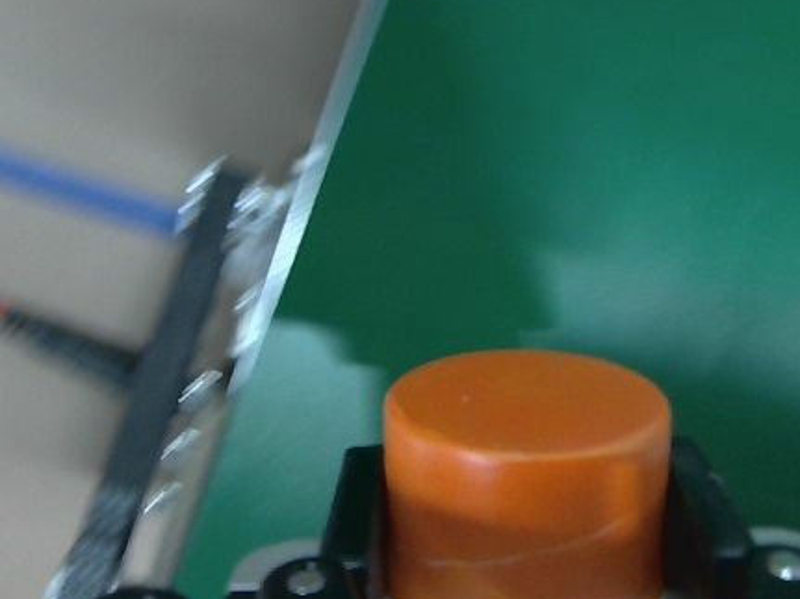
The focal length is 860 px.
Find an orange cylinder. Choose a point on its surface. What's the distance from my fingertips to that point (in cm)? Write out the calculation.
Where the fingertips would meet: pixel (517, 491), depth: about 16.0 cm
Orange cylinder: pixel (526, 457), depth: about 11.9 cm
Forward = object depth - fingertip depth = 11.9 - 16.0 = -4.1 cm
Right of the fingertips: about -0.2 cm
Down from the fingertips: about -1.9 cm
Distance = sqrt(forward^2 + right^2 + down^2) = sqrt((-4.1)^2 + (-0.2)^2 + (-1.9)^2) = 4.5 cm
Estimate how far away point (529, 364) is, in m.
0.151
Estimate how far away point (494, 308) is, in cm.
19.7
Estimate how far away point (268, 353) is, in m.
0.194
